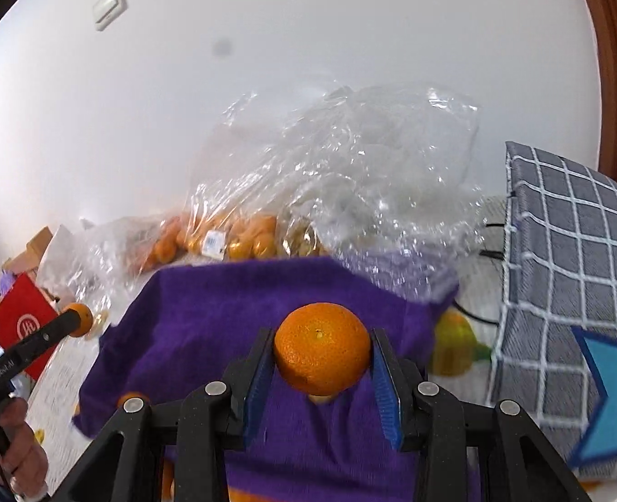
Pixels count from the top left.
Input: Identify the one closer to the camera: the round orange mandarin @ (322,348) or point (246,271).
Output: The round orange mandarin @ (322,348) is nearer.
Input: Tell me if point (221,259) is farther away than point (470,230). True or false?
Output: true
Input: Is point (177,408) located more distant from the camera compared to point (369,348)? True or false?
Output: false
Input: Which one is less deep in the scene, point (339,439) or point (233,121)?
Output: Point (339,439), by the look of it.
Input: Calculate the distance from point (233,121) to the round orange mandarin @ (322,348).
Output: Straight line: 26 centimetres.
